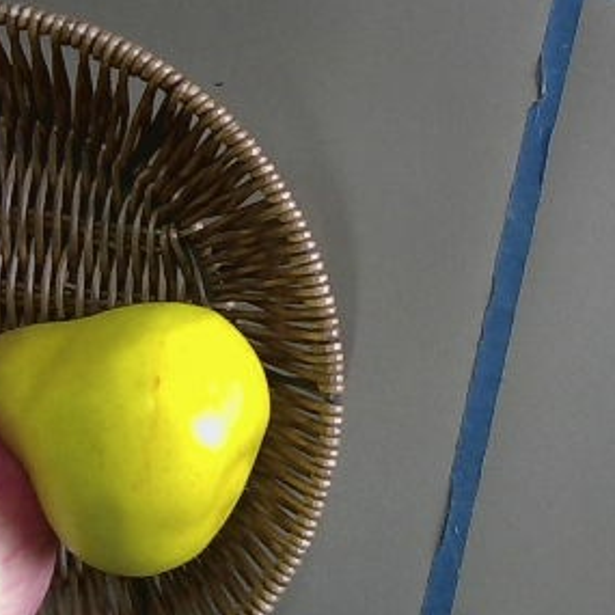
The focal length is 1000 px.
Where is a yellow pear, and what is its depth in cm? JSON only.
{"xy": [134, 406], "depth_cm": 26.0}
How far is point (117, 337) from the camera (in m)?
0.271
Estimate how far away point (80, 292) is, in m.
0.329
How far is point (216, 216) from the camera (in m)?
0.318
